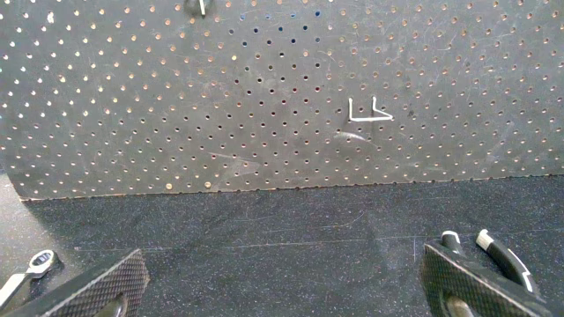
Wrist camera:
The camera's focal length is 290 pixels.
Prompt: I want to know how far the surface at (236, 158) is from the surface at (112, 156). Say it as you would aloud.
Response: sixteen centimetres

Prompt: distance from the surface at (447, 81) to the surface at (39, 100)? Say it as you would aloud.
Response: forty-seven centimetres

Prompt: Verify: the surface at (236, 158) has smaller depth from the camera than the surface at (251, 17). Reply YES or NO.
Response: NO

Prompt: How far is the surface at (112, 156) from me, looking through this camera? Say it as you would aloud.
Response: thirty-six centimetres

